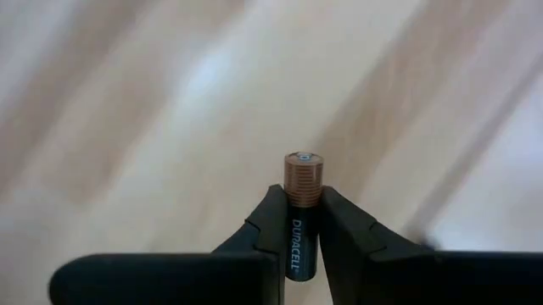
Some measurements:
Please tell me the depth of the battery at <302, 199> as seen from the camera. Give it in mm. Roughly is fine. Write numbers in words.
ninety-three millimetres
From the camera, how far is point <336, 209> (mm)? Roughly is fine. Write numbers in words.
eighty-three millimetres
What's the distance from my viewpoint to point <147, 223> (mm)? Roughly is fine. Write numbers in words.
one hundred eighty-one millimetres
What's the distance to point <348, 157> from the camera position (mm)? Roughly is fine. Write numbers in words.
one hundred eighty-seven millimetres
